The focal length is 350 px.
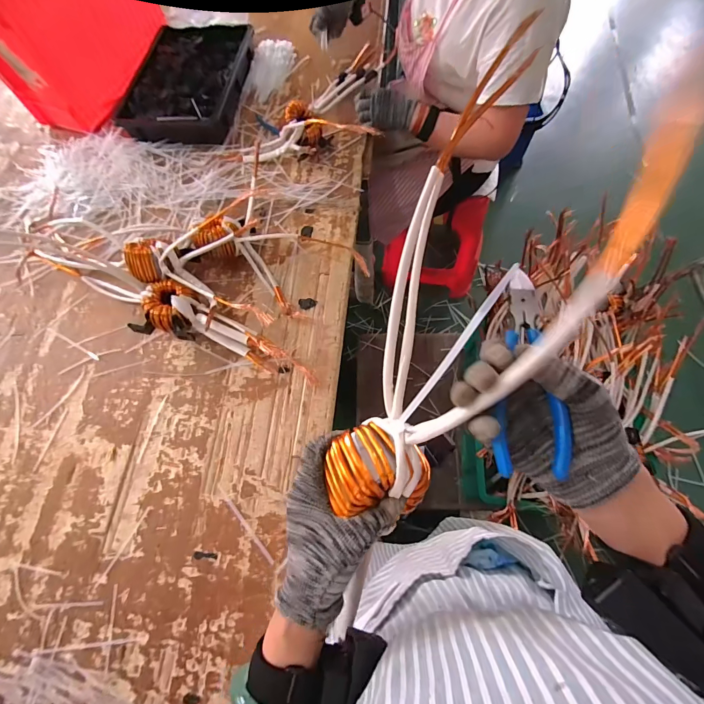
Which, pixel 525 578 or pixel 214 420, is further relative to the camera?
pixel 214 420

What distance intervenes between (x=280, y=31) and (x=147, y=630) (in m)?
1.40

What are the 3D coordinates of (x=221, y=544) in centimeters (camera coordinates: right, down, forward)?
(-18.6, 27.4, 49.7)

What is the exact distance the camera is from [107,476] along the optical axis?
0.55m

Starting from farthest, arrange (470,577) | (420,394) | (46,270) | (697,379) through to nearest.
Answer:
(697,379) → (46,270) → (470,577) → (420,394)

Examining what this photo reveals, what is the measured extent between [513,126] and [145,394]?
929mm

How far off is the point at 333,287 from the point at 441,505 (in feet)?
2.43

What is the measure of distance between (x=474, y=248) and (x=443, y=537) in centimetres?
105.8

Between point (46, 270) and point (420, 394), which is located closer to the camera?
point (420, 394)

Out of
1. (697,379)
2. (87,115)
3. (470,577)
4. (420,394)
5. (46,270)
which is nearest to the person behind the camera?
(420,394)

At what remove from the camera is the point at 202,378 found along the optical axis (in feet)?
1.94

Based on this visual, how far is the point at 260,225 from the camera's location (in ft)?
2.30

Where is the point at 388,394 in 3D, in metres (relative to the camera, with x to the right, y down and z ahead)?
(0.030, 0.035, 0.281)

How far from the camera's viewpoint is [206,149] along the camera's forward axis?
31.49 inches

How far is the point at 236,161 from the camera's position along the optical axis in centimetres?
77.7

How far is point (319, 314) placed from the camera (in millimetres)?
617

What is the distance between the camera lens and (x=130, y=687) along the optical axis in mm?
451

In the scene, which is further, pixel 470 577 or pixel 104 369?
pixel 104 369

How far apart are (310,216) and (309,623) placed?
25.63 inches

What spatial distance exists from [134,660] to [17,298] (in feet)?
2.17

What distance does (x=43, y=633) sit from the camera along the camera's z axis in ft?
1.58

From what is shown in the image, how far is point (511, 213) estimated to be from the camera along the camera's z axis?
1.79 metres

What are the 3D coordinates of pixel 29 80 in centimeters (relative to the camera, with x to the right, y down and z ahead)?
(-67.8, -57.2, 73.6)
